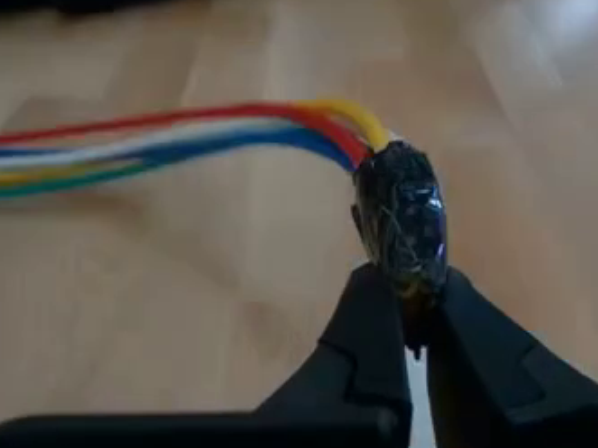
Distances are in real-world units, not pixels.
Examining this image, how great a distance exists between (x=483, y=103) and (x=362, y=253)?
13.2cm

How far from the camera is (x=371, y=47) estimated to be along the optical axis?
1.176 feet

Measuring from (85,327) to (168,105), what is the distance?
0.142 m

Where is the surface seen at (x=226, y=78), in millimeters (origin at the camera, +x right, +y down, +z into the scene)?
(-40, -83, 336)

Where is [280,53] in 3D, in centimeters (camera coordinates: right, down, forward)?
(-1.0, -10.4, 35.7)

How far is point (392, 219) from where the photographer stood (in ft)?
0.317

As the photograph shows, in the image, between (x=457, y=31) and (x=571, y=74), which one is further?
(x=457, y=31)

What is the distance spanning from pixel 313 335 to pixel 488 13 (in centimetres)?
29.0

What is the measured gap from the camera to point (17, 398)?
19.5 cm

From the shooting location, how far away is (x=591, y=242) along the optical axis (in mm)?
233

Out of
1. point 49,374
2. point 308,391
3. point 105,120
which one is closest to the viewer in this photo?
point 308,391

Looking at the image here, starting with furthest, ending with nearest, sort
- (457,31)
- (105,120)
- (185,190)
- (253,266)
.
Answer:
(457,31) > (105,120) > (185,190) > (253,266)

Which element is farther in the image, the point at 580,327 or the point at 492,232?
the point at 492,232

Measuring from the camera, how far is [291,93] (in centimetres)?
32.3

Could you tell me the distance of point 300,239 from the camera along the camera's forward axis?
9.49 inches

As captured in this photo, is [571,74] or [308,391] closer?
[308,391]

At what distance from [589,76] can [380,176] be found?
0.287m

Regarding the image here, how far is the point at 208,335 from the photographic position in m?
0.210

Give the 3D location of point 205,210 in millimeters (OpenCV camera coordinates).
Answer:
(-39, -6, 256)

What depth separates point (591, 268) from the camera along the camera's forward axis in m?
0.223

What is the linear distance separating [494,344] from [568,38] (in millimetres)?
354

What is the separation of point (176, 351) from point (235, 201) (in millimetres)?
77

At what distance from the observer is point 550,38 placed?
1.195 feet
